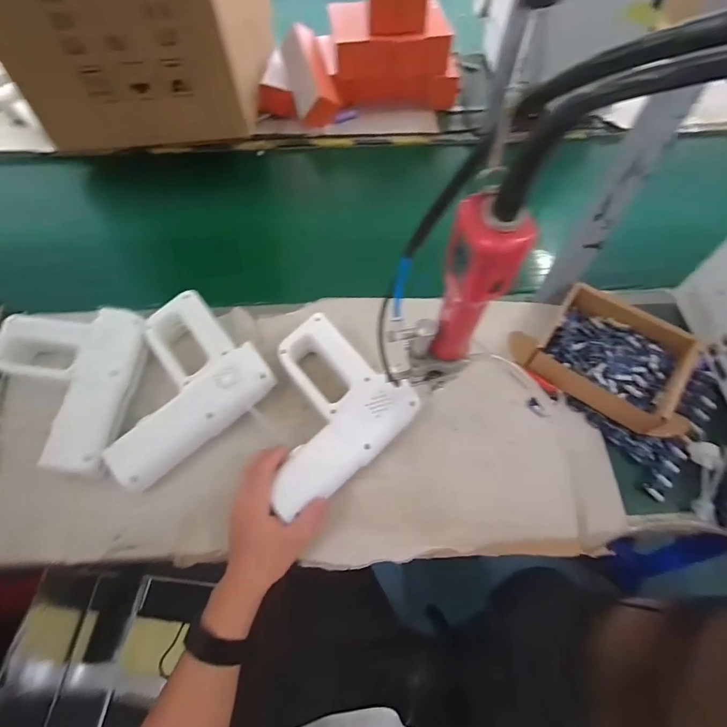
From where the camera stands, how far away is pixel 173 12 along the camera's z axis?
62.2cm

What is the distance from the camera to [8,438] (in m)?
0.533

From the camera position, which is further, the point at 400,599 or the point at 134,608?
the point at 134,608

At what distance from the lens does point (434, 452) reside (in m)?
0.511

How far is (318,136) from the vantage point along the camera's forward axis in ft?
2.823

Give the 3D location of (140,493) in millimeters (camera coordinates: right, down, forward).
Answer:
(-254, 148, 467)

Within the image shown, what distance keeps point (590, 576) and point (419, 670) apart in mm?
713

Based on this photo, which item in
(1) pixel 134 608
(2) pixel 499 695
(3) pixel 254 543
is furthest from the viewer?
(1) pixel 134 608

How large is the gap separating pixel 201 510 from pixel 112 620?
0.789 meters

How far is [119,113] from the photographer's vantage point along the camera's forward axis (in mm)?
703

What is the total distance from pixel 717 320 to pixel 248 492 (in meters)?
0.636

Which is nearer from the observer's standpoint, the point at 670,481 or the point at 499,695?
the point at 670,481

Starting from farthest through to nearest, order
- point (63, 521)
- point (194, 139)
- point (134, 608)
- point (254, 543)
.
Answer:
point (134, 608), point (194, 139), point (63, 521), point (254, 543)

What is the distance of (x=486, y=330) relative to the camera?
59.5 centimetres

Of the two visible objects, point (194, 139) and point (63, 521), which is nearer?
point (63, 521)

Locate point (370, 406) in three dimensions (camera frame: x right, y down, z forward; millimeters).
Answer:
(9, 51, 489)

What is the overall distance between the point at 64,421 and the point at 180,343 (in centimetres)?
16.6

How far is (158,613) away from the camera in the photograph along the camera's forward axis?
103.5cm

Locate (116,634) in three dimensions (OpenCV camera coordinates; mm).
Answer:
(-603, 662, 1000)

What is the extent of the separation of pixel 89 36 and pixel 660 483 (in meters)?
1.018

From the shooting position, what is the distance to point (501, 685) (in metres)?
0.632

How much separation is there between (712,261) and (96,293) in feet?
3.608

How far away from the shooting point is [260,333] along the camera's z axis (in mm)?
597
